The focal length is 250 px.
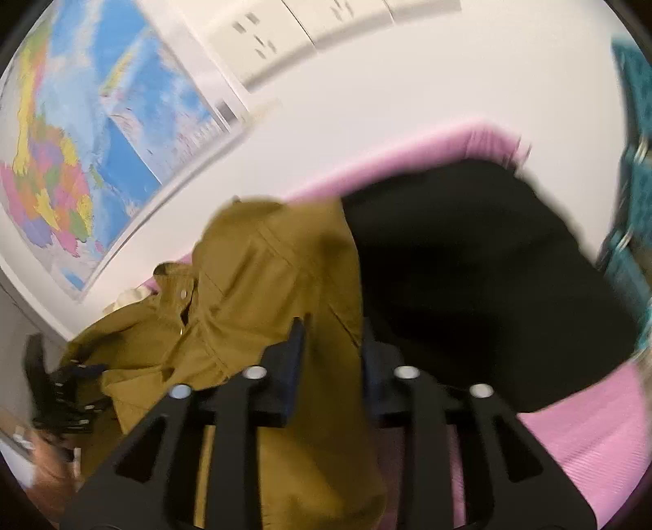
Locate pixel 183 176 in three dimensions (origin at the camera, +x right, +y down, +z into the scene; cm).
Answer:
(-19.5, -11.9, 28.7)

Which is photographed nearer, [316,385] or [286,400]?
[286,400]

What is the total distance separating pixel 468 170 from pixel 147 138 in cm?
38.1

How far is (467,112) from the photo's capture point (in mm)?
222

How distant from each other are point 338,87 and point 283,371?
26.2 centimetres

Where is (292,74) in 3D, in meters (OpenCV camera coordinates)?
(-0.036, -0.198, 0.207)

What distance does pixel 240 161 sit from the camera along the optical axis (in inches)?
11.03

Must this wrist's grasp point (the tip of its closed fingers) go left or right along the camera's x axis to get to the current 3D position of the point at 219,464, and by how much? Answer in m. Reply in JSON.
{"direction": "left", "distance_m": 0.027}

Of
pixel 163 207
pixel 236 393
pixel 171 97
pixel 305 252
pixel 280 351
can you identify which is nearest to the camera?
pixel 236 393

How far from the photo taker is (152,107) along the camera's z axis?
0.210 meters

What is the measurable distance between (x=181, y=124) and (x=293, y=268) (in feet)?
0.832

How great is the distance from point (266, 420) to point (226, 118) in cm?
29.3

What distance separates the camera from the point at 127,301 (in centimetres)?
38.8

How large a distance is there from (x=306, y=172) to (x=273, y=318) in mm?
210

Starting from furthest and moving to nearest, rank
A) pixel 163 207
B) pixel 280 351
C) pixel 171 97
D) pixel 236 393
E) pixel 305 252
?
pixel 163 207, pixel 171 97, pixel 305 252, pixel 280 351, pixel 236 393

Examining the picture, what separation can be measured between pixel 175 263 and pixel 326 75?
0.369 meters

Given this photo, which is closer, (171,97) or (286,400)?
(286,400)

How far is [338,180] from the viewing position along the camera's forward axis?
0.290 m

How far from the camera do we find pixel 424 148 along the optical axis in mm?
256

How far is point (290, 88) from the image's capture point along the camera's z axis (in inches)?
8.59

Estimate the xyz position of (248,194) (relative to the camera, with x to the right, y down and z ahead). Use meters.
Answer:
(-0.104, -0.091, 0.313)

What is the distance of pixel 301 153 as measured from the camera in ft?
0.904

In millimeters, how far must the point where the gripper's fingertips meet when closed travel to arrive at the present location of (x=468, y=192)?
146

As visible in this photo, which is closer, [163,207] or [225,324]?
[225,324]

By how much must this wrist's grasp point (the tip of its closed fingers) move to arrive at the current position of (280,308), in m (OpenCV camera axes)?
(-0.028, -0.011, 0.009)

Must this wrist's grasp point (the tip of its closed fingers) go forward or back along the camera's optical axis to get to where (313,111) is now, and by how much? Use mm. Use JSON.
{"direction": "forward", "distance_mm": 109}

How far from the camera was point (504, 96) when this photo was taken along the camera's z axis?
0.641ft
